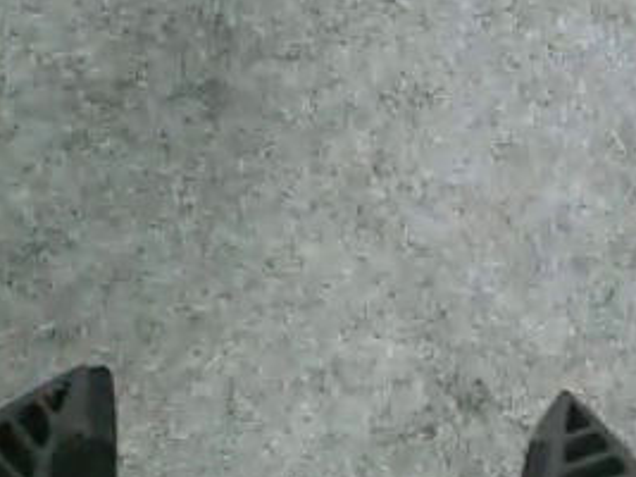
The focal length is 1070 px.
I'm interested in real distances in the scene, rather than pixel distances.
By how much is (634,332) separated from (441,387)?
0.077 meters

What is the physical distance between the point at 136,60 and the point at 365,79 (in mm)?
78

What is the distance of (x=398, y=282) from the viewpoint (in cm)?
35.4

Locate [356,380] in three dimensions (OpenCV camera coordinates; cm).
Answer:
(1.2, 4.4, 34.1)

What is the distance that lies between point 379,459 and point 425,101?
120mm

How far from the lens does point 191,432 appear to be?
1.041 feet

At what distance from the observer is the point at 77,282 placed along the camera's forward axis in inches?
12.32

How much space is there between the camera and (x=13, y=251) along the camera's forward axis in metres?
0.307

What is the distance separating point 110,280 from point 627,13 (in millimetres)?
217

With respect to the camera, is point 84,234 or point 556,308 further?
point 556,308

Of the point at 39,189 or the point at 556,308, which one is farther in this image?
the point at 556,308

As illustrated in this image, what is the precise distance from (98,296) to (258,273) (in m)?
0.051

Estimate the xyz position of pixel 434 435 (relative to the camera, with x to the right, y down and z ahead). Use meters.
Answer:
(0.037, 0.062, 0.348)

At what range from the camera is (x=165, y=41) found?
1.106 feet

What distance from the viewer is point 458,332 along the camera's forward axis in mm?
358

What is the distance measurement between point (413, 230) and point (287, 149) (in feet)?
0.164

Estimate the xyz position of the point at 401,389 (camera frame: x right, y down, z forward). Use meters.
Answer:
(0.026, 0.048, 0.347)

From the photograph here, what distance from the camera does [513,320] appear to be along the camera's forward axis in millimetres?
367

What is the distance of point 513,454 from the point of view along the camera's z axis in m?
0.357

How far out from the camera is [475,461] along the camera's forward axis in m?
0.352
